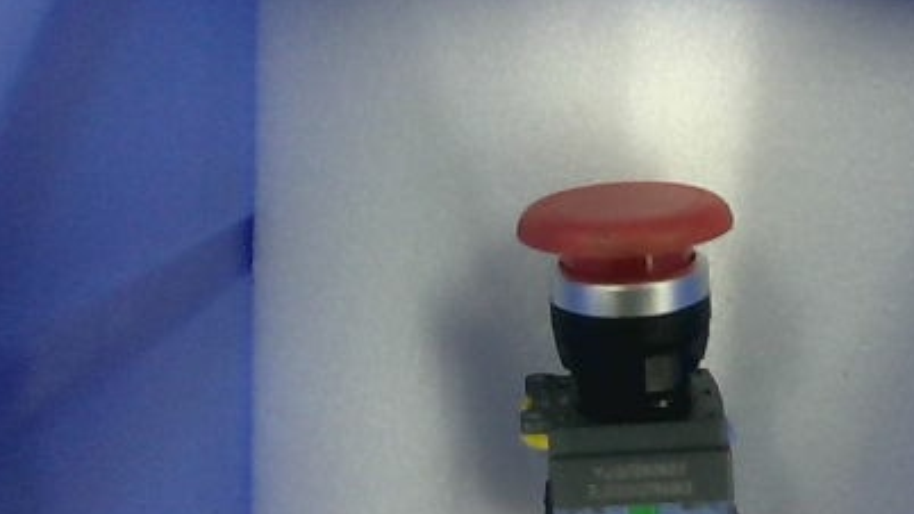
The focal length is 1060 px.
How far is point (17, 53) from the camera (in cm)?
12.0
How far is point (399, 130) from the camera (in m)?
0.208
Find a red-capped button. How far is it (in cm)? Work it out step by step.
Location: (637, 230)
Opposite edges: (519, 233), (724, 233)
Apparent size = 724 - 519 = 205 px
True size ≈ 3.7 cm
Depth = focal length × true size / apparent size = 1060 × 3.7 / 205 = 19.1 cm
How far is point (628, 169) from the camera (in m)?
0.212
